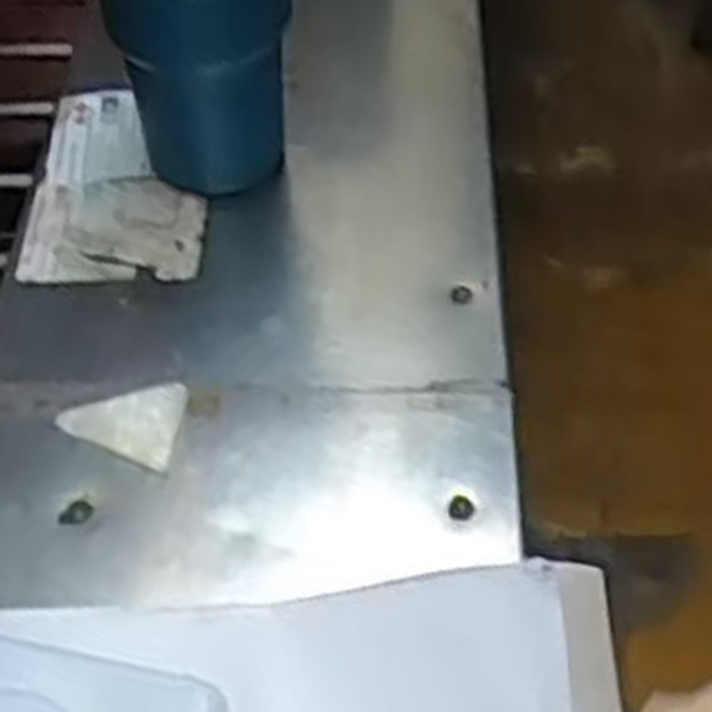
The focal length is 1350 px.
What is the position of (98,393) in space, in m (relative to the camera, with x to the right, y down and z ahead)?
(-0.112, 0.015, 0.604)

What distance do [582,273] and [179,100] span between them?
1.104 meters

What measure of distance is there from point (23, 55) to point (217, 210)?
25.6 centimetres

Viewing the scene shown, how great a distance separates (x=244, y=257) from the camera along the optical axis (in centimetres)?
66.3

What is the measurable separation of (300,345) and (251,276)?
0.059m

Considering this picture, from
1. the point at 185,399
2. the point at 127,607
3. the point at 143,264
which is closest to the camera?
the point at 127,607

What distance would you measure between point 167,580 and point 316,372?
0.367 ft

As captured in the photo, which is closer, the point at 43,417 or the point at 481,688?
the point at 481,688

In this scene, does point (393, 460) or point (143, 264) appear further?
point (143, 264)

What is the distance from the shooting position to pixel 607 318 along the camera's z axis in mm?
1651

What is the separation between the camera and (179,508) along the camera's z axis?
22.21 inches

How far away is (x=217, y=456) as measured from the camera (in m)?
0.579

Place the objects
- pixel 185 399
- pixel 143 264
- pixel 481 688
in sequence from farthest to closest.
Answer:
pixel 143 264
pixel 185 399
pixel 481 688

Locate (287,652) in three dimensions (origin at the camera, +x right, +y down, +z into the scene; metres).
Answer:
(-0.024, 0.106, 0.507)

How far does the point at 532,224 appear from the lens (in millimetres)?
1733

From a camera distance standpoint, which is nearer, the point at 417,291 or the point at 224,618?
the point at 224,618

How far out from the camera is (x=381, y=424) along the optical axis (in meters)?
0.587

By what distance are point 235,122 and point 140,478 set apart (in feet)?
0.631

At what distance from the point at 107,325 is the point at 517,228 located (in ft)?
3.778

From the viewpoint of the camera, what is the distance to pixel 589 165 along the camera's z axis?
181.9cm

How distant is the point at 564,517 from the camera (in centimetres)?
155.6

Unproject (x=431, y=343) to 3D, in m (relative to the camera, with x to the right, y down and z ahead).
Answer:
(0.034, -0.006, 0.618)

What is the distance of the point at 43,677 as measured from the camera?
394mm
